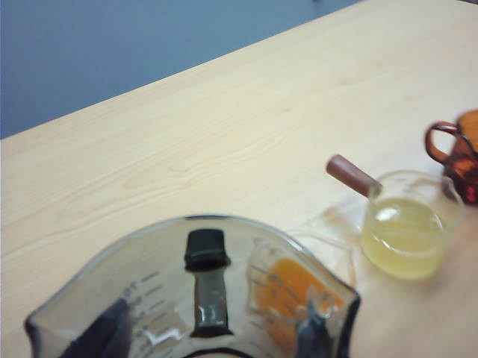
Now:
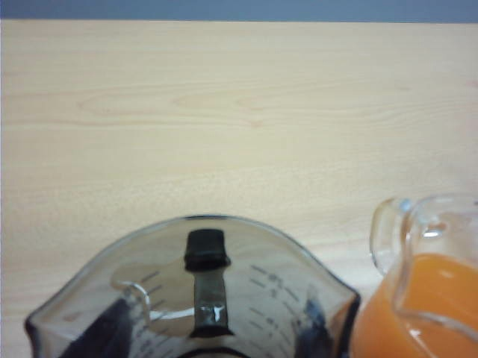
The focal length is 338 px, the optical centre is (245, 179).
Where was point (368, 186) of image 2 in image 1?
[268, 209]
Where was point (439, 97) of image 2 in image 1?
[316, 107]
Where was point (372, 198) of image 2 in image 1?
[271, 218]
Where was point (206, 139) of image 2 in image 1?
[155, 210]
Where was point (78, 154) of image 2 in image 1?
[74, 256]
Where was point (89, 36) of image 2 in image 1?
[41, 146]
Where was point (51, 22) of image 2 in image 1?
[6, 142]
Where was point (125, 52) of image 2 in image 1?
[75, 151]
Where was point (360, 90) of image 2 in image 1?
[257, 123]
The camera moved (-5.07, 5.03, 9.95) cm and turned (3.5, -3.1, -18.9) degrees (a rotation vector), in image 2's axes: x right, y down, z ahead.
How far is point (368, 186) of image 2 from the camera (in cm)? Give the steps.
In image 1: (268, 209)
Lens distortion: small
Without the rotation = (268, 209) rotated by (-3.5, 3.1, 18.9) degrees = (272, 239)
Shift in x = 272 - 368 = -96 px
Pixels from centre = 272 - 245 = 27 px
Depth = (focal length · move right - pixels from centre · move ahead) / shift = (338 · (-5.07) - 27 · 9.95) / (-96) = (-1713.66 - 268.65) / (-96) = -1982.31 / (-96) = 20.6 cm
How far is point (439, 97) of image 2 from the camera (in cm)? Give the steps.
In image 1: (316, 107)
Lens distortion: small
Without the rotation = (316, 107) rotated by (-3.5, 3.1, 18.9) degrees = (351, 157)
Shift in x = 351 - 439 = -88 px
Pixels from centre = 351 - 245 = 106 px
Depth = (focal length · move right - pixels from centre · move ahead) / shift = (338 · (-5.07) - 106 · 9.95) / (-88) = (-1713.66 - 1054.7) / (-88) = -2768.36 / (-88) = 31.5 cm
